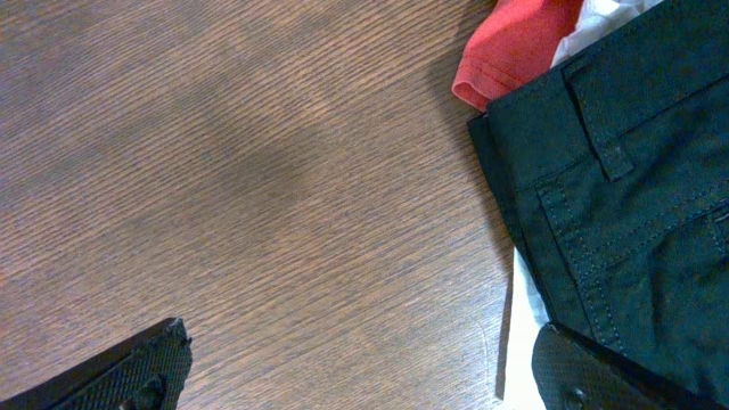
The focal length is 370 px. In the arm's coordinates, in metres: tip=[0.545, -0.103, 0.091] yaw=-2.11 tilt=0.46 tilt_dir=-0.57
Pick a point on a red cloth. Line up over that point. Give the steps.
Red cloth: pixel (515, 40)
Where the gripper would land: (359, 277)
Error right in the image ≈ 0.076 m
Error up in the image ≈ 0.118 m
Image right, in the arm's axes = (cos(yaw), sin(yaw)) = (cos(-2.11), sin(-2.11)) = (-0.513, -0.858)
Image up, in the arm's axes = (-sin(yaw), cos(yaw)) = (0.858, -0.513)
Move = error right × image right + error up × image up = 0.076 × (-0.513, -0.858) + 0.118 × (0.858, -0.513) = (0.062, -0.126) m
Target = tip + move = (0.545, -0.103) + (0.062, -0.126) = (0.607, -0.229) m
Length of the move = √(0.062² + (-0.126)²) = 0.140 m
Already lined up (within 0.02 m)? 0.140 ≥ 0.02, so no
